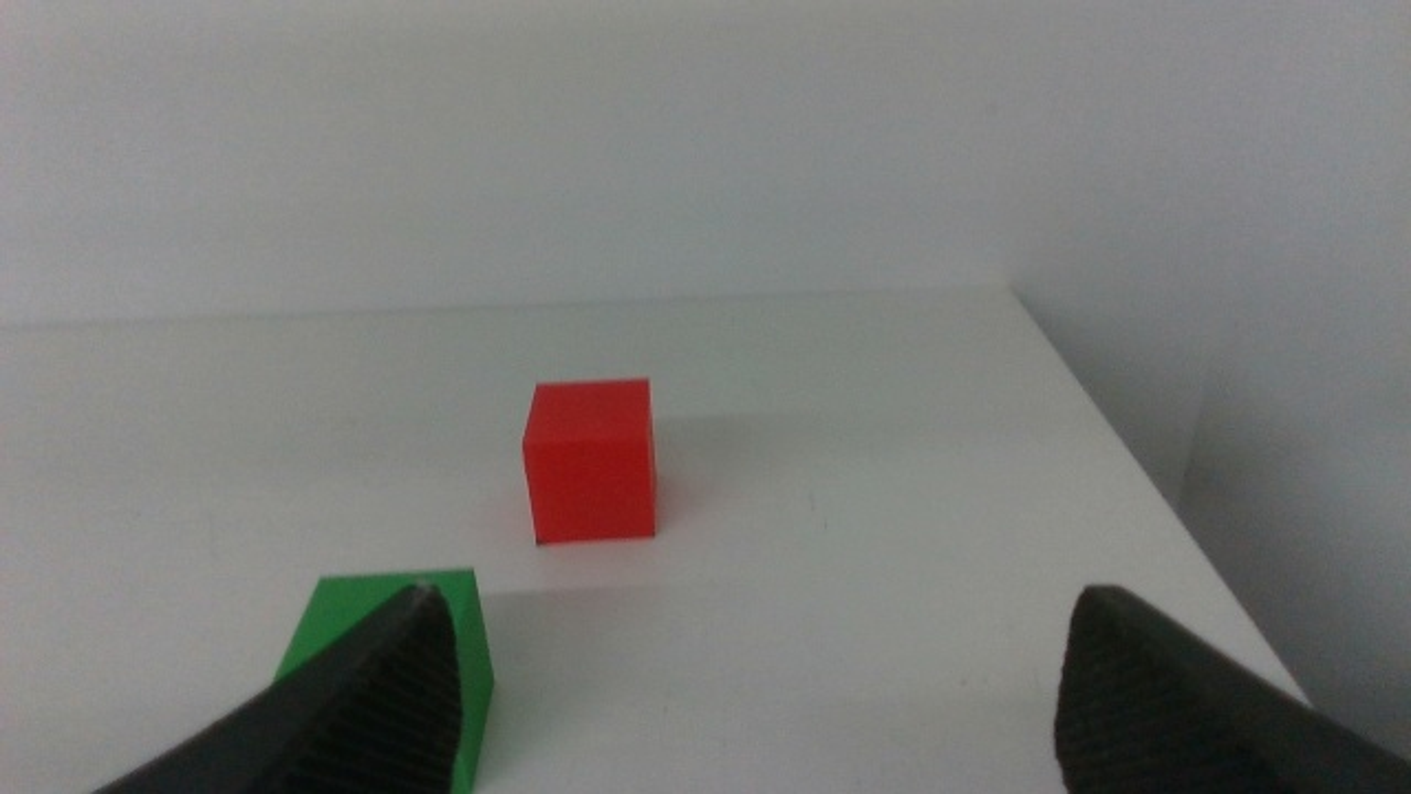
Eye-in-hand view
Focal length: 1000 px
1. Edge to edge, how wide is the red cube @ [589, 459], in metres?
0.051 m or so.
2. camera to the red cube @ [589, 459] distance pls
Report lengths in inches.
It's 15.4 in away.
